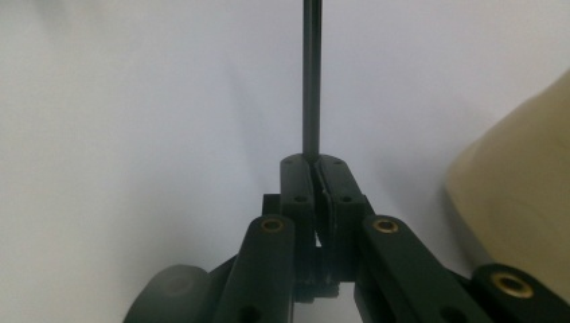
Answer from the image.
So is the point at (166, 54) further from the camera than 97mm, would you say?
Yes.

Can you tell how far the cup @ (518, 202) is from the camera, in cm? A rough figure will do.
12cm.

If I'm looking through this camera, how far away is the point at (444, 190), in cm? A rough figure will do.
17cm.

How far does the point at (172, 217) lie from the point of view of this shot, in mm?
173mm.

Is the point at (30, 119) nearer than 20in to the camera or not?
Yes.

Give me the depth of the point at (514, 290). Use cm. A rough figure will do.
5cm.

